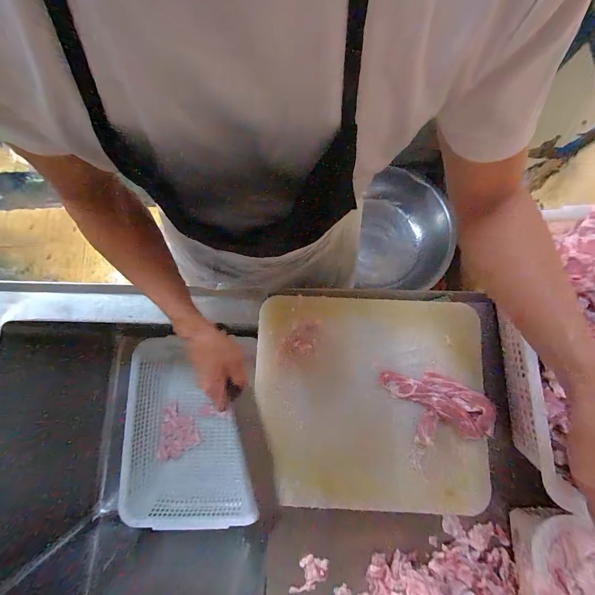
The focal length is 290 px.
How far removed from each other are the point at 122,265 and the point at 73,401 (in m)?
0.59

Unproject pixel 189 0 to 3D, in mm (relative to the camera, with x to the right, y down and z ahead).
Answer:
(-57, -156, 152)

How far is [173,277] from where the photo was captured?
1.333 feet

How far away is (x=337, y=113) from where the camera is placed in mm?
203

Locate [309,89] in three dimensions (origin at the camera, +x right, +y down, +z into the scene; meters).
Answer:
(0.008, -0.137, 0.190)

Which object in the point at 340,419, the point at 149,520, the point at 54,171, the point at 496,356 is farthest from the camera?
the point at 149,520

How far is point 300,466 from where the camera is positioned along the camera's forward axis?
18.35 inches

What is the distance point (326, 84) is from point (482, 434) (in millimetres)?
526

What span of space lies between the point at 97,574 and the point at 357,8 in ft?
3.79

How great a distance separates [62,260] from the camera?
142.0cm

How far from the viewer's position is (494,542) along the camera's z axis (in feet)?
1.61

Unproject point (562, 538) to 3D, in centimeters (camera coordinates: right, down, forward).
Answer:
(37.0, 33.8, 40.3)

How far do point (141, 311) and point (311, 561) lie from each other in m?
0.52

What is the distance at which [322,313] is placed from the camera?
0.52 meters

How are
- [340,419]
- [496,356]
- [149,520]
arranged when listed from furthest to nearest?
[149,520]
[496,356]
[340,419]

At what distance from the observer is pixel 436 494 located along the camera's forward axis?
0.47m

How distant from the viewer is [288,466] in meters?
0.47

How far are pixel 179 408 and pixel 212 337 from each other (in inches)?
21.29

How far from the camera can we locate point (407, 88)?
198 mm

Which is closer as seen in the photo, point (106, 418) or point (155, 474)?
point (155, 474)

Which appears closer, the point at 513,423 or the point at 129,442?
the point at 513,423

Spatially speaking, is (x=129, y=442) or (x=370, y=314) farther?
(x=129, y=442)

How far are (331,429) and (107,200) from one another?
18.47 inches
